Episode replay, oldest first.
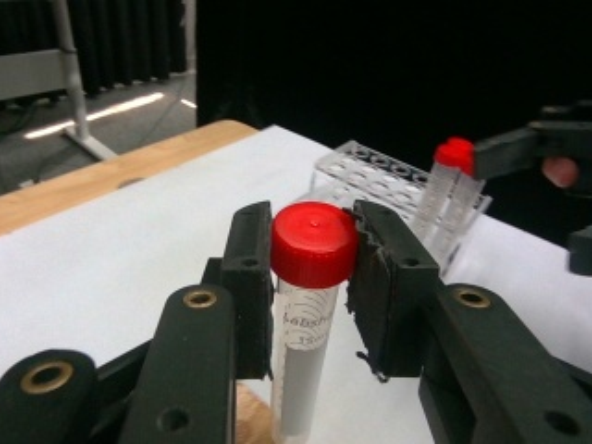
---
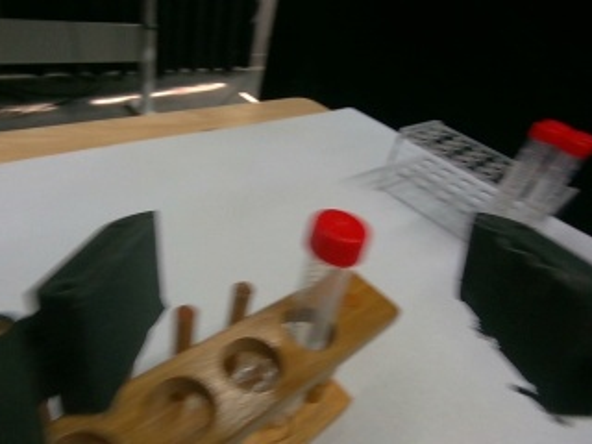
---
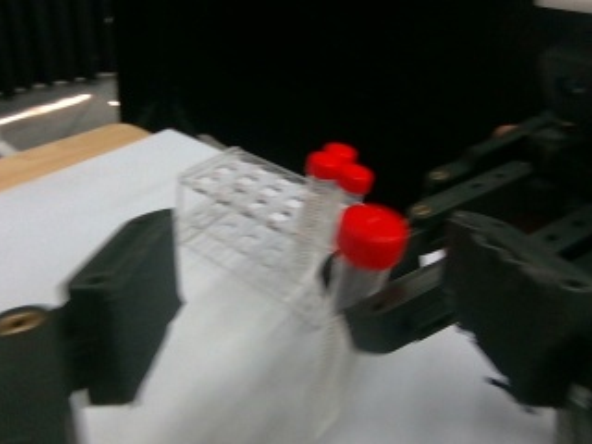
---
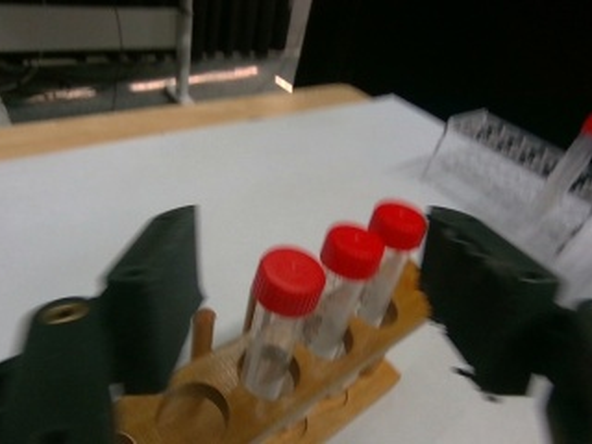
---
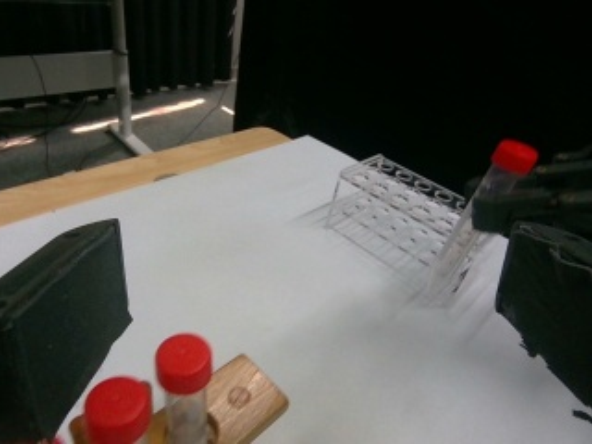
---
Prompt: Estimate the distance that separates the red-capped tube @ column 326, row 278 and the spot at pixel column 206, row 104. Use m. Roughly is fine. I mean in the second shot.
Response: about 2.12 m

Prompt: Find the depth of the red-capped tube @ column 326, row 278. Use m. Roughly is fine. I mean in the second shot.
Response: about 0.14 m

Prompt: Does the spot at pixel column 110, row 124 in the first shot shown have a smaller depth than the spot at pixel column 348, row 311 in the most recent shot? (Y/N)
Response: N

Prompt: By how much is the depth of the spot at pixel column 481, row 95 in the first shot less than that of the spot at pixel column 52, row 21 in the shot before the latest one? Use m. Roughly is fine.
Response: 0.46 m

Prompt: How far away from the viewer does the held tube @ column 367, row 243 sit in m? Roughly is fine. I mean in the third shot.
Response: about 0.12 m

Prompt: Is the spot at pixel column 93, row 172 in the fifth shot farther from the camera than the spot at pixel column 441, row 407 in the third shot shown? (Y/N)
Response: Y

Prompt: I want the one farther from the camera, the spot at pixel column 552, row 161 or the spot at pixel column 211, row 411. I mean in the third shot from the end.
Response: the spot at pixel column 211, row 411

